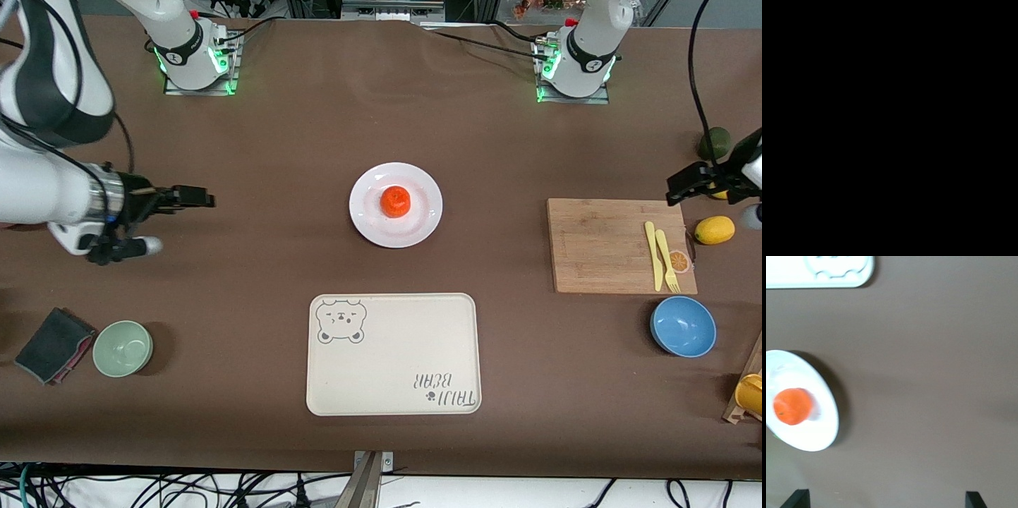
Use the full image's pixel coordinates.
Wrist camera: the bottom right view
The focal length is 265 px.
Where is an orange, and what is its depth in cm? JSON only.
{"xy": [792, 406], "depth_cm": 50.2}
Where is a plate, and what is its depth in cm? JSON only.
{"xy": [818, 434], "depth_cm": 55.4}
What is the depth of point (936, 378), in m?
0.405
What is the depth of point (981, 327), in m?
0.348
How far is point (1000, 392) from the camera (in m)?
0.375
